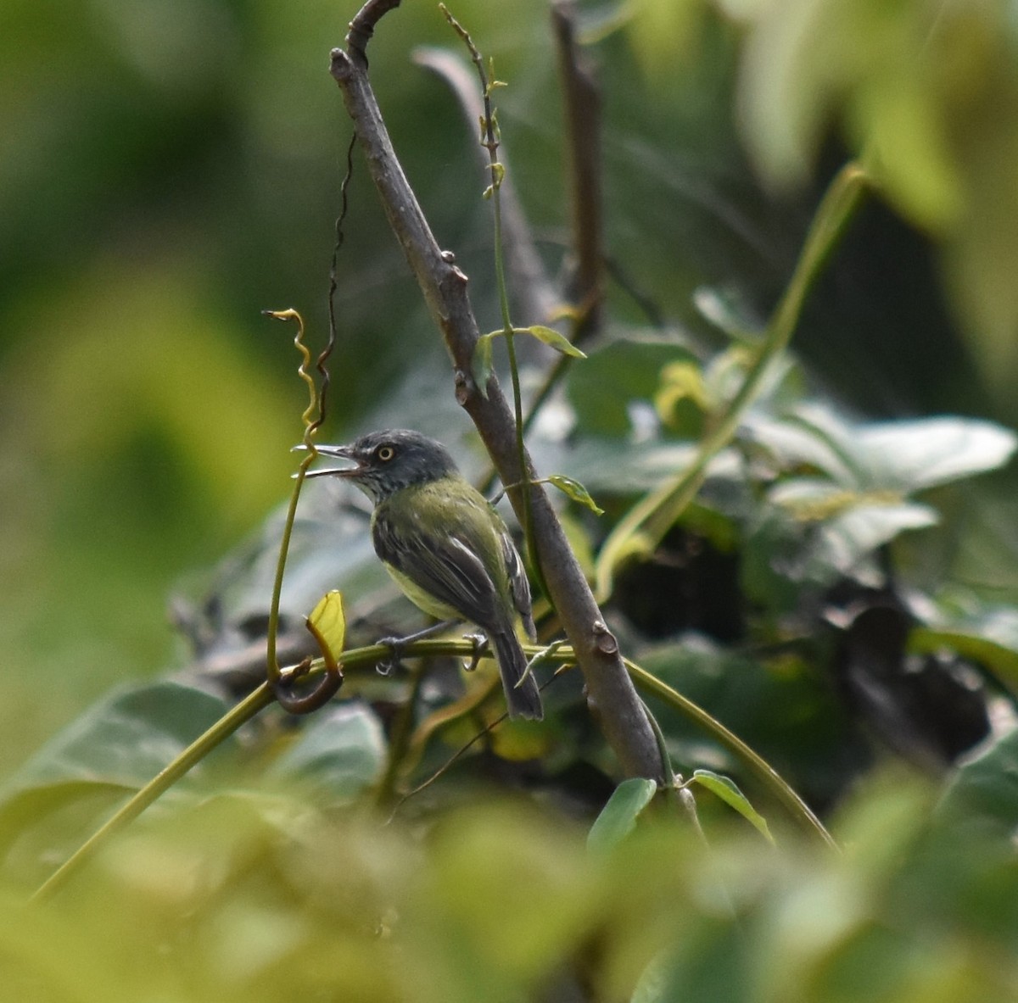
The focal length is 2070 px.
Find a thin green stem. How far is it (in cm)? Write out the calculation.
Position in the image: (416, 650)
Edge pixels: (50, 876), (764, 760)
Apparent size = √((764 - 50)² + (876 - 760)²) = 723 px
True size ≈ 19.8 cm
Distance = focal length · true size / apparent size = 2070 · 19.8 / 723 = 56.7 cm
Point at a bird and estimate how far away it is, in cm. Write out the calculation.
Position in the image: (444, 546)
Edge pixels: (370, 432), (543, 716)
Apparent size = √((543 - 370)² + (716 - 432)²) = 333 px
True size ≈ 11.7 cm
Distance = focal length · true size / apparent size = 2070 · 11.7 / 333 = 72.7 cm
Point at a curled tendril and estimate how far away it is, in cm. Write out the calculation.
Position in the image: (284, 548)
Edge pixels: (293, 712), (302, 319)
Apparent size = √((302 - 293)² + (712 - 319)²) = 393 px
True size ≈ 10.7 cm
Distance = focal length · true size / apparent size = 2070 · 10.7 / 393 = 56.4 cm
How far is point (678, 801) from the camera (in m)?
0.56
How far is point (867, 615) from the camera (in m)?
0.81
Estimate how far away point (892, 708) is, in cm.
80.8
